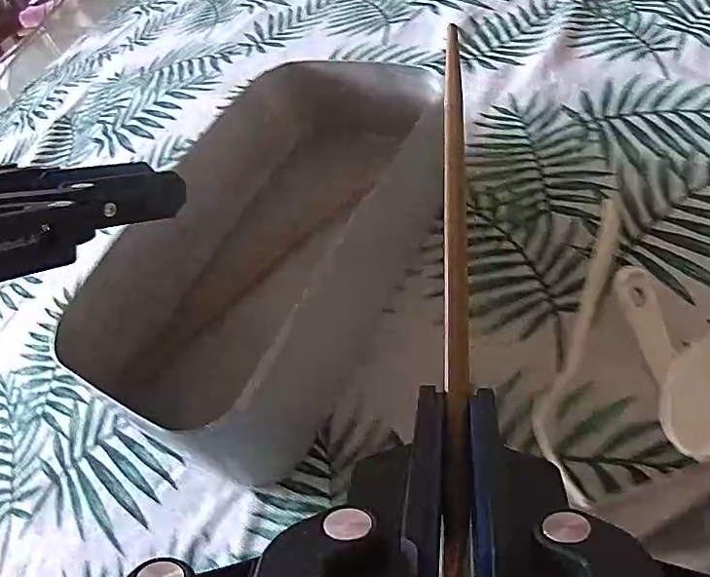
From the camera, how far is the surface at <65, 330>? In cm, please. 25.4
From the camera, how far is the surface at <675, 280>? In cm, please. 23.0
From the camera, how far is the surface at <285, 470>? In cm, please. 23.0
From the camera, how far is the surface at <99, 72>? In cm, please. 56.9
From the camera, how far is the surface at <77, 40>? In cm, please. 67.9
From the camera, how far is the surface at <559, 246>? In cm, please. 26.0
